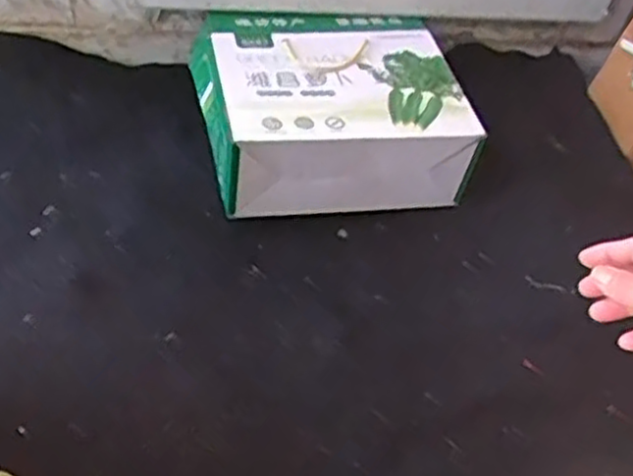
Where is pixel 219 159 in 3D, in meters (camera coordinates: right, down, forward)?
(-0.132, -0.107, 1.013)

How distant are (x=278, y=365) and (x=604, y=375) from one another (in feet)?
1.369

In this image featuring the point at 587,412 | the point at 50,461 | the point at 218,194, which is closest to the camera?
the point at 50,461

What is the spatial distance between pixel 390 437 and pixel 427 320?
0.662ft

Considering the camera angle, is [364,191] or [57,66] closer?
[364,191]

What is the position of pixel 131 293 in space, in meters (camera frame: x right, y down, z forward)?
(-0.243, 0.073, 0.975)

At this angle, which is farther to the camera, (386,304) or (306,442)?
(386,304)

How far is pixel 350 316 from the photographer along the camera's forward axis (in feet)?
3.350

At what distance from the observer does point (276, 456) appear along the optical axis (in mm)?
868

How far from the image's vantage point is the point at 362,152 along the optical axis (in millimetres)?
1007

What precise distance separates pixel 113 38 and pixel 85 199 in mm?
333

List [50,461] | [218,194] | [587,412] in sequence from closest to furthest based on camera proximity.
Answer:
1. [50,461]
2. [587,412]
3. [218,194]

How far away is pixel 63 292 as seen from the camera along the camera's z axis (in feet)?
3.187

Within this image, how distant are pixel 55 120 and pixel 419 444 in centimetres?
78.6

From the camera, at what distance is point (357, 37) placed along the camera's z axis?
1.175 metres

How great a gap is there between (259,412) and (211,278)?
0.200 m

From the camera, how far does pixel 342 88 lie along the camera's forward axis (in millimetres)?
1086

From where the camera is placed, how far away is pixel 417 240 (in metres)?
1.097

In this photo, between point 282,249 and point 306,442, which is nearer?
point 306,442

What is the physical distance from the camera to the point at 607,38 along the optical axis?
129.1 centimetres

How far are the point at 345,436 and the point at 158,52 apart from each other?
74.3 centimetres

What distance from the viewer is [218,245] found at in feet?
3.390

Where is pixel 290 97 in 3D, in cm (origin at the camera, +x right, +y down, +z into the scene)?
(-3.6, -19.8, 105.2)
